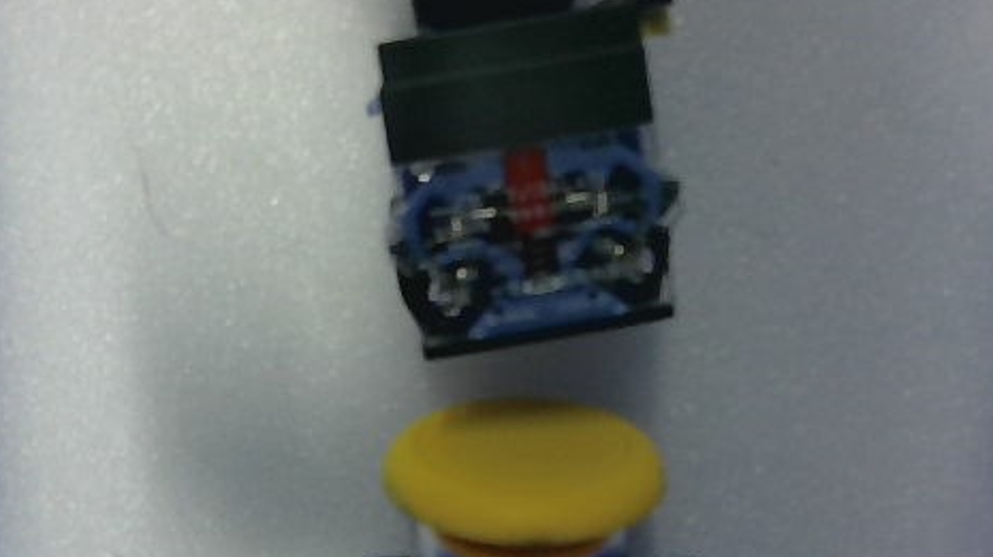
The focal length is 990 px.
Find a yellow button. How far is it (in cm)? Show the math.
Pixel: (500, 472)
Opposite edges: (385, 472), (660, 472)
Size in the image = 660 − 385 = 275 px
Actual size ≈ 3.7 cm
Distance = focal length × actual size / size in the image = 990 × 3.7 / 275 = 13.3 cm
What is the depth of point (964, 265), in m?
0.154
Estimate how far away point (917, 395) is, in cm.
15.7
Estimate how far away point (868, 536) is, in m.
0.161
